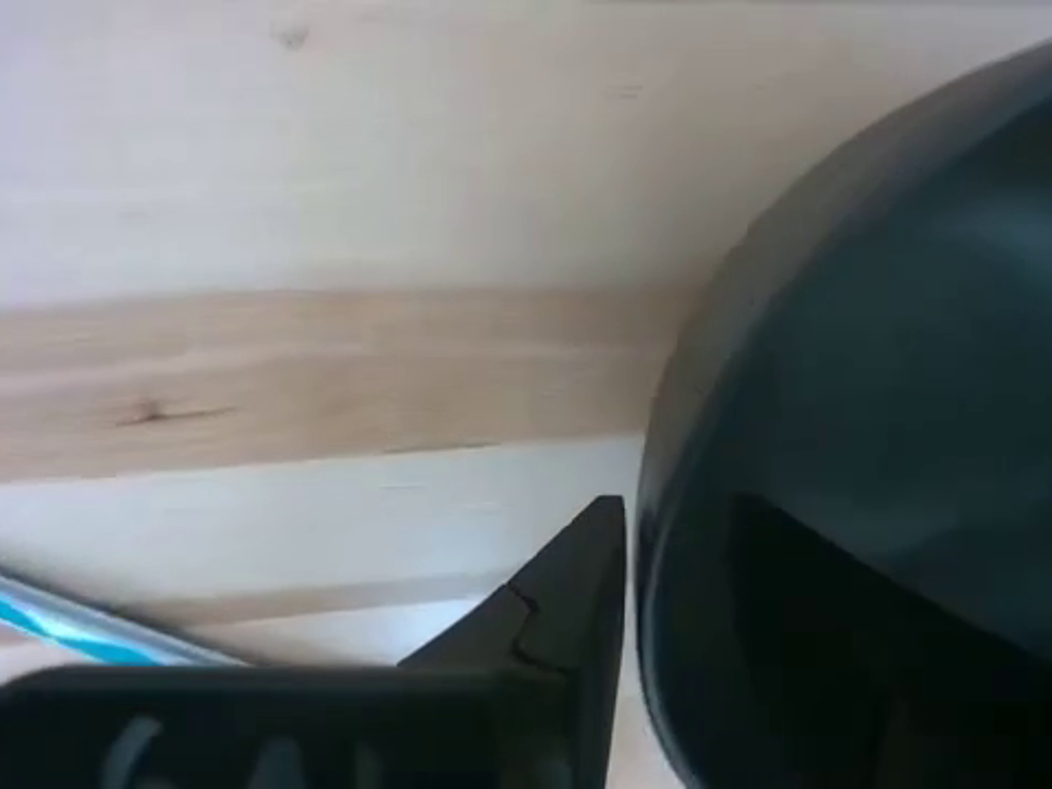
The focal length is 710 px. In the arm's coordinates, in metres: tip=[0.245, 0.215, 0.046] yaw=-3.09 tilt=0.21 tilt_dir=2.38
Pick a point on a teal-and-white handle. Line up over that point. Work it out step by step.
Teal-and-white handle: at (60, 621)
Where the gripper would land: (621, 361)
Gap right in the picture: about -0.131 m
Gap up in the picture: about -0.054 m
Picture right, in the arm's axes = (cos(yaw), sin(yaw)) = (cos(-3.09), sin(-3.09)) = (-0.999, -0.052)
Picture up, in the arm's axes = (-sin(yaw), cos(yaw)) = (0.052, -0.999)
Move = gap right * picture right + gap up * picture up = -0.131 * (-0.999, -0.052) + (-0.054) * (0.052, -0.999) = (0.128, 0.061) m
Goal = tip + move = (0.245, 0.215) + (0.128, 0.061) = (0.373, 0.276) m
Length of the move = sqrt(0.128^2 + 0.061^2) = 0.142 m
Lined up already (within 0.02 m)? 0.142 >= 0.02, so no
